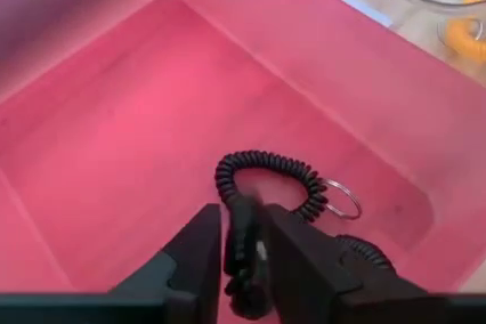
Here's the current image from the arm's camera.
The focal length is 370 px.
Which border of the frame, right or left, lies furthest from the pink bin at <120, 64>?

right

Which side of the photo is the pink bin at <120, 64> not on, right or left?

right

